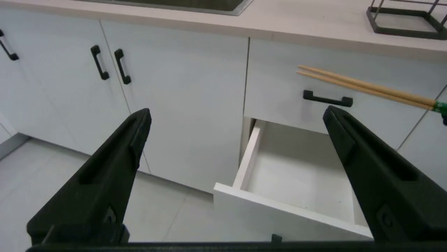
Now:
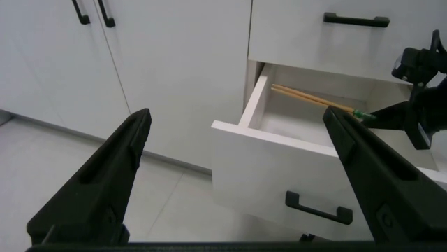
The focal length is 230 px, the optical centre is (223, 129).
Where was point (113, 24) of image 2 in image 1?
[129, 81]
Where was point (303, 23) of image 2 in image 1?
[288, 96]
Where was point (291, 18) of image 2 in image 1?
[278, 91]
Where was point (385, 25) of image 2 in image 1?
[350, 105]
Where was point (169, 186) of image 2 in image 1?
[174, 206]
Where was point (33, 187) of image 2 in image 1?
hidden
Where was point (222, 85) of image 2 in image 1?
[222, 133]
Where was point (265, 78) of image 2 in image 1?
[258, 129]
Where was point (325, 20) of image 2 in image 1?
[304, 97]
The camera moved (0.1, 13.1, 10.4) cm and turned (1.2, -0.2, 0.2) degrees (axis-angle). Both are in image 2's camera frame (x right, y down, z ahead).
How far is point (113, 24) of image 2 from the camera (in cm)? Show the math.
Match in image 1: (129, 81)
Lens distortion: small
Without the rotation = (129, 81) rotated by (-1.2, 0.2, -0.2) degrees = (130, 86)
Parallax in y = 86 - 24 = 62 px
Pixels from centre = 86 - 129 = -43 px
Depth = (focal length * move down - pixels from centre * move ahead) / parallax = (230 * 13.1 - (-43) * 10.4) / 62 = (3013 - (-447.2)) / 62 = 3460.2 / 62 = 55.8 cm
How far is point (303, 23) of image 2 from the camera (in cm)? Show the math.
Match in image 1: (288, 96)
Lens distortion: small
Without the rotation = (288, 96) rotated by (-1.2, 0.2, -0.2) degrees = (289, 101)
Parallax in y = 101 - 23 = 78 px
Pixels from centre = 101 - 129 = -28 px
Depth = (focal length * move down - pixels from centre * move ahead) / parallax = (230 * 13.1 - (-28) * 10.4) / 78 = (3013 - (-291.2)) / 78 = 3304.2 / 78 = 42.4 cm
